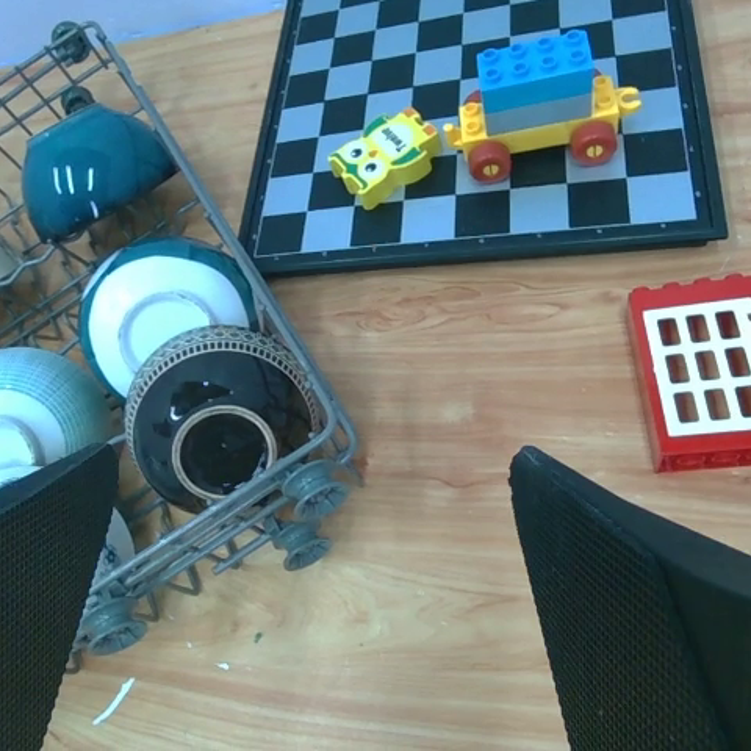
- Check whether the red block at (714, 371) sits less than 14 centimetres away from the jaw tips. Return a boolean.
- False
